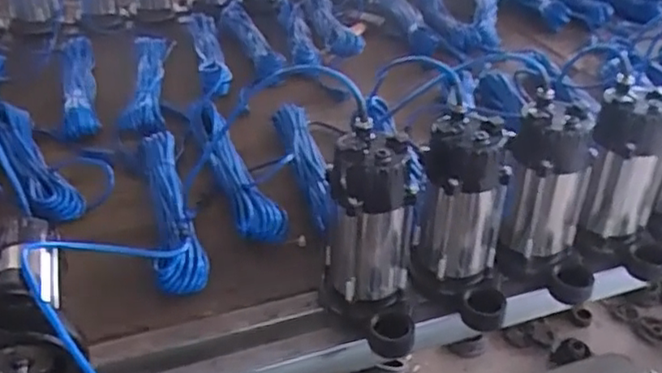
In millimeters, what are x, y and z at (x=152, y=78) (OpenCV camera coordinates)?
(-332, -201, 1195)

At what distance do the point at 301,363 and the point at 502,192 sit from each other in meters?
0.318

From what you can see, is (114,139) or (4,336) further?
(114,139)

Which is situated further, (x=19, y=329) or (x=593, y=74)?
(x=593, y=74)

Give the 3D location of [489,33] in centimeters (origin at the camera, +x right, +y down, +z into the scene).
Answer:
(35.7, -34.4, 145.1)

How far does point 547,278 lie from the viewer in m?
0.854

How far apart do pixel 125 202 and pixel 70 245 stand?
0.709 ft

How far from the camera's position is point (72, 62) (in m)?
1.234

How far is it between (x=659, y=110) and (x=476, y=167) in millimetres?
265

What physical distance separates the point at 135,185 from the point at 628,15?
1191 mm

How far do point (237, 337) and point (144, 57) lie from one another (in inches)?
26.39

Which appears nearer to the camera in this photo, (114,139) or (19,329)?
(19,329)

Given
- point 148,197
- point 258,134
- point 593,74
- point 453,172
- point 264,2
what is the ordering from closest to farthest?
point 453,172 < point 148,197 < point 258,134 < point 593,74 < point 264,2

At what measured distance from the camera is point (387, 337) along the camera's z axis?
29.32 inches

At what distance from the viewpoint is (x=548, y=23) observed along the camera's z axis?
1551mm

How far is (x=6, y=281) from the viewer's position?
0.622 metres

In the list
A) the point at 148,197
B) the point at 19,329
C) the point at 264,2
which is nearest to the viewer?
the point at 19,329

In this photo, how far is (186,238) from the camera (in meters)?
0.862

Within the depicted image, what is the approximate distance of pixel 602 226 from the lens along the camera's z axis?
2.912ft

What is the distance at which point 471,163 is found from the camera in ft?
2.406

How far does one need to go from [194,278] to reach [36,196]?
0.283m

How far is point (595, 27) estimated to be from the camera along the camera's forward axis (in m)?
1.510

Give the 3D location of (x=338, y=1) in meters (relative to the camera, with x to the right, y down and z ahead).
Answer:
(0.018, -0.442, 1.538)
